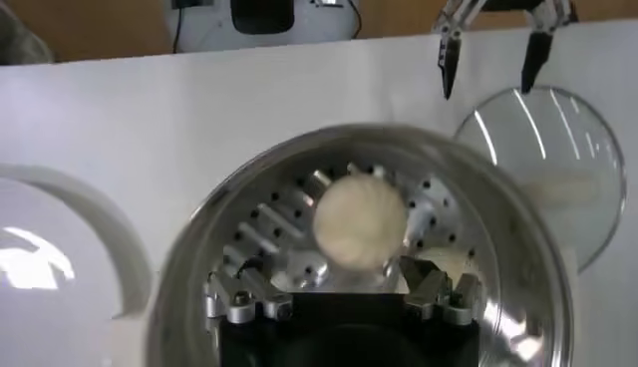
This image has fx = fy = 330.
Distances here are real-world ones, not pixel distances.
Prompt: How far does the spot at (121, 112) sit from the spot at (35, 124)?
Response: The distance of the spot at (35, 124) from the spot at (121, 112) is about 9.8 centimetres.

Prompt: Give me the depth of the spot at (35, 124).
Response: The z-distance from the camera to the spot at (35, 124) is 38.7 centimetres.

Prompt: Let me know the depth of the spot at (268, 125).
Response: By my estimate, the spot at (268, 125) is 42.0 centimetres from the camera.

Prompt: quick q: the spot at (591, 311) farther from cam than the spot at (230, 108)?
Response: yes

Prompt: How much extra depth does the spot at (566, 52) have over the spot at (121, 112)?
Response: The extra depth of the spot at (566, 52) over the spot at (121, 112) is 7.0 centimetres.

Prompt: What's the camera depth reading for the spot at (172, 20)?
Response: Measured from the camera, the spot at (172, 20) is 89.7 centimetres away.

